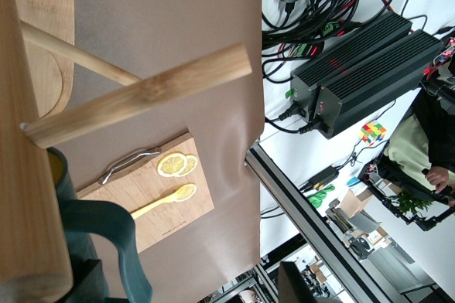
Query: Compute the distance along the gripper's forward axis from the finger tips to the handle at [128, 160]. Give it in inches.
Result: roughly 13.6 inches
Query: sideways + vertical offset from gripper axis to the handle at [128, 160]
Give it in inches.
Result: 5.0 inches to the left; 1.5 inches up
